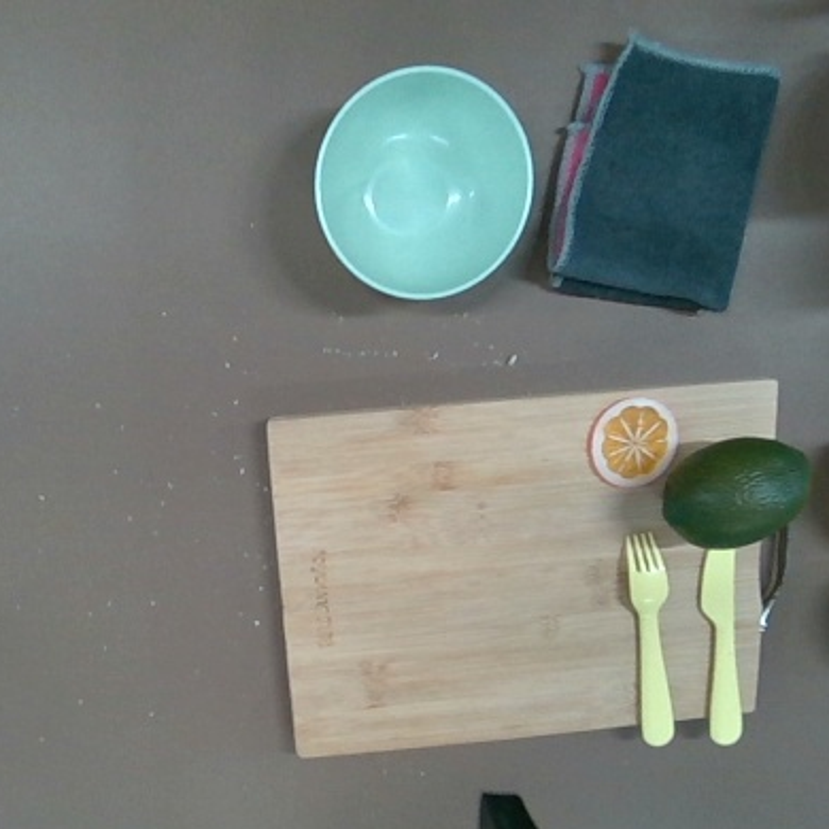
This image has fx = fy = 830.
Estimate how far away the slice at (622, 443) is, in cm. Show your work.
True size ~ 5.6 cm
Edge pixels: (589, 443), (677, 443)
Size in pixels = 677 - 589 = 88 px
Distance = focal length * true size / size in pixels = 830 * 5.6 / 88 = 52.8 cm
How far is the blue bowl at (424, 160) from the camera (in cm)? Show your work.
True size ~ 12.1 cm
Edge pixels: (424, 66), (424, 298)
Size in pixels = 298 - 66 = 232 px
Distance = focal length * true size / size in pixels = 830 * 12.1 / 232 = 43.3 cm
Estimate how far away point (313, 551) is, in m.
0.54
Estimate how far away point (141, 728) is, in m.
0.58
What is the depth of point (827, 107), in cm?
49.4
